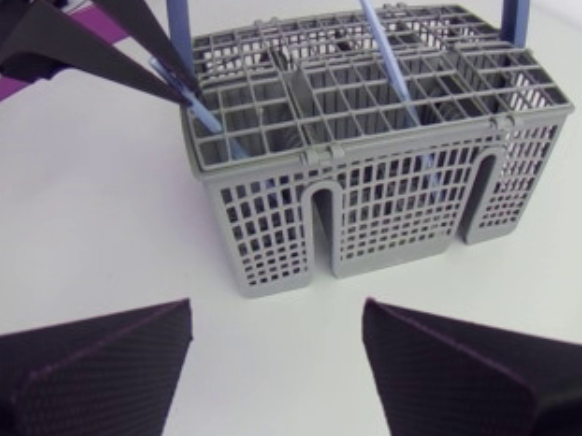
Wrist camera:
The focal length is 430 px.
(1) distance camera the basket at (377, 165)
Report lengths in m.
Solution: 0.212
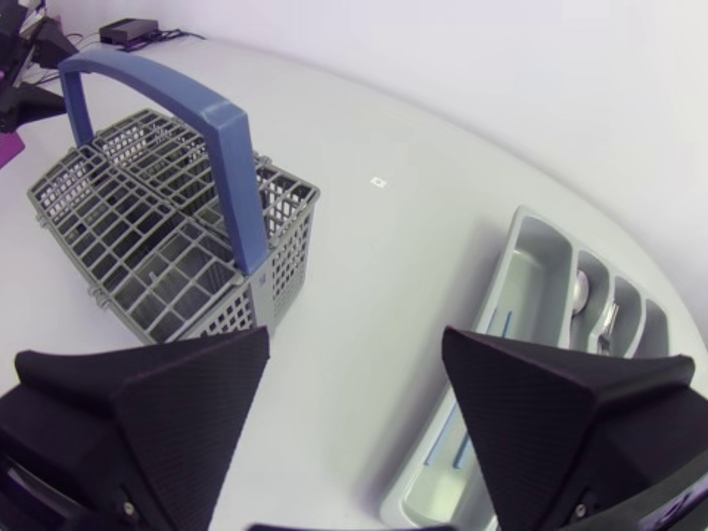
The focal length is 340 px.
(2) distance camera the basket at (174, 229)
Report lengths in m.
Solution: 0.183
